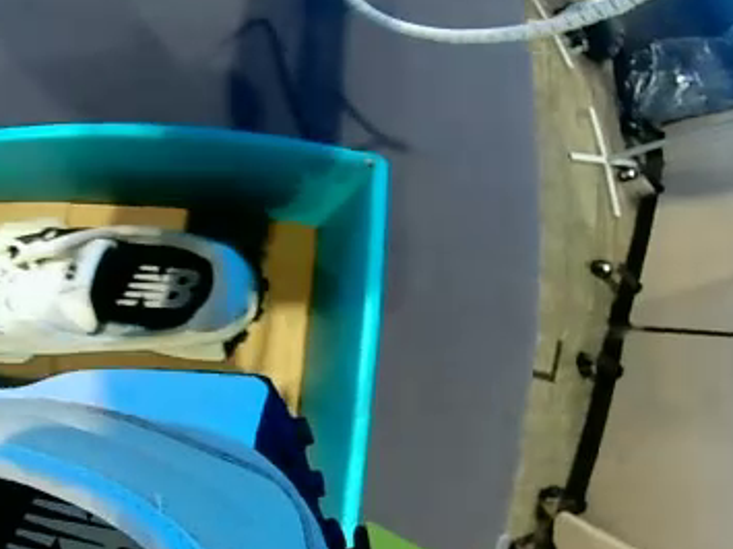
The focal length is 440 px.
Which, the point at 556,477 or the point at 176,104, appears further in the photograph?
the point at 556,477

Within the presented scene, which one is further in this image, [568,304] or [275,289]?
[568,304]

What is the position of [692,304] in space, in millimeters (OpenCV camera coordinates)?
(1088, 37, 1160)

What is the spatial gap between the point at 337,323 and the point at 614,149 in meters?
1.834

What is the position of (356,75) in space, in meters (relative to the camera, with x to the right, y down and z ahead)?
(-0.007, -0.198, 0.399)

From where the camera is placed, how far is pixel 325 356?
0.290 m

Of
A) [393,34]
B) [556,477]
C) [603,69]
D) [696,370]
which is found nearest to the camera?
[393,34]

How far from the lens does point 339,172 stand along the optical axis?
9.79 inches

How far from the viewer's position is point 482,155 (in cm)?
43.3

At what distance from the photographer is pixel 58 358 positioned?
0.282 metres

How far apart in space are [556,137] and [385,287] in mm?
1427

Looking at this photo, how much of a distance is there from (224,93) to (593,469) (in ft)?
4.992

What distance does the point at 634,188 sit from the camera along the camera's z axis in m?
1.636

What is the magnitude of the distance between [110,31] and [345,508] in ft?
1.498

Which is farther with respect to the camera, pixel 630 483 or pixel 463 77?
pixel 630 483

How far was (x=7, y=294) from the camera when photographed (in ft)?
0.645

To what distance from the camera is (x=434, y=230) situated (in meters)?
0.405

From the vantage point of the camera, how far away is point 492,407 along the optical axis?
0.408 metres

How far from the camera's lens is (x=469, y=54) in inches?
17.66

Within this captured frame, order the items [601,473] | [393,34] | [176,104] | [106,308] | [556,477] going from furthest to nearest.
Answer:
[556,477]
[601,473]
[393,34]
[176,104]
[106,308]

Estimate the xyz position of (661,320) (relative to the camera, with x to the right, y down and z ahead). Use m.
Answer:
(1.027, 0.106, 1.263)

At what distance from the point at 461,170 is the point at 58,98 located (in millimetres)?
391

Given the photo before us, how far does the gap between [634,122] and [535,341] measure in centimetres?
174.2
